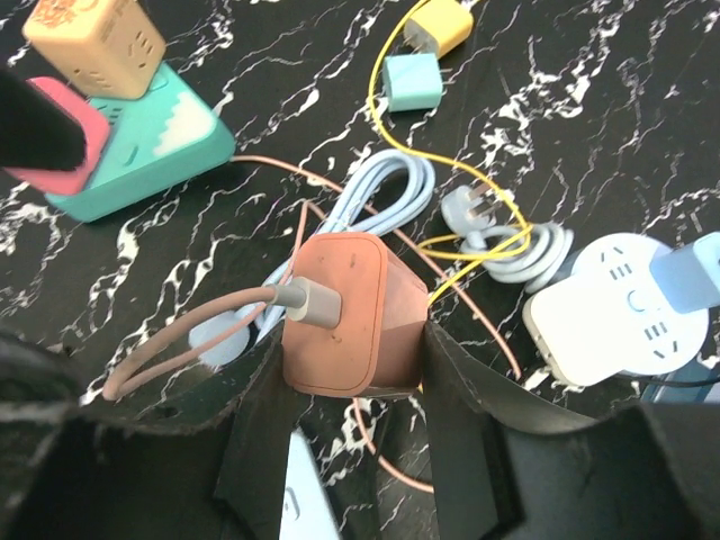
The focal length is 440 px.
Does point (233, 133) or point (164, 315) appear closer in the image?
point (164, 315)

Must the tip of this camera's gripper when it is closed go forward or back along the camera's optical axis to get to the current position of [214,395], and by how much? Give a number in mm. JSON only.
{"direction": "back", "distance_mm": 63}

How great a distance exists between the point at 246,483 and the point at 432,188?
285 mm

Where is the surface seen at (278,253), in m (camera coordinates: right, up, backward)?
(-0.065, 0.016, -0.335)

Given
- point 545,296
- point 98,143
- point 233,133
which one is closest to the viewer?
point 545,296

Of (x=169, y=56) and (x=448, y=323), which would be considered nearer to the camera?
(x=448, y=323)

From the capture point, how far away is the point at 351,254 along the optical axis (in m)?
0.114

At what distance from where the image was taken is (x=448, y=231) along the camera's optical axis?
34.5cm

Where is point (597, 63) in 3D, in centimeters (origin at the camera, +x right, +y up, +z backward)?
(21.4, 19.4, -39.9)

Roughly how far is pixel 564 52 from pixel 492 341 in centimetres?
28.1

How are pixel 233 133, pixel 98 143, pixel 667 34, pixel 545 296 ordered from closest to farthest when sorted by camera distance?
1. pixel 545 296
2. pixel 98 143
3. pixel 233 133
4. pixel 667 34

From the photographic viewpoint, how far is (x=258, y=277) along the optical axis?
1.079ft

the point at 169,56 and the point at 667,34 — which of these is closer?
the point at 169,56

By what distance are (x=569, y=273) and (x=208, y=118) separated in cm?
27.5

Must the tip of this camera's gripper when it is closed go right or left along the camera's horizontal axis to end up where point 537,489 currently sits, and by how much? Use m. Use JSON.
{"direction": "right", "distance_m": 0.023}

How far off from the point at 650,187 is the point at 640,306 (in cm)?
12.3

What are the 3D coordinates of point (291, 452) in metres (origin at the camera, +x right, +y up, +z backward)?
(-0.044, -0.109, -0.268)

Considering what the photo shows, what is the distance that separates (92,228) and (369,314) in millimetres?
313

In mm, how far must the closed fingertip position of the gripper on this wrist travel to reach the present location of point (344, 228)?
173

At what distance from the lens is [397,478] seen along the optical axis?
29.1 cm

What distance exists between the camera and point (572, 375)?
0.269m

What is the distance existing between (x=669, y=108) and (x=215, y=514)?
472 mm

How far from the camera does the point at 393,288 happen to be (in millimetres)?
113

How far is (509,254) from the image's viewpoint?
0.878 ft

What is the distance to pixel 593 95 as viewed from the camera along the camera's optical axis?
38.8 cm

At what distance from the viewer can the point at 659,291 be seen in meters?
0.303

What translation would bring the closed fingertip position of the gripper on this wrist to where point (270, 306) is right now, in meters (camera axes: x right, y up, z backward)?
(-0.061, -0.002, -0.147)
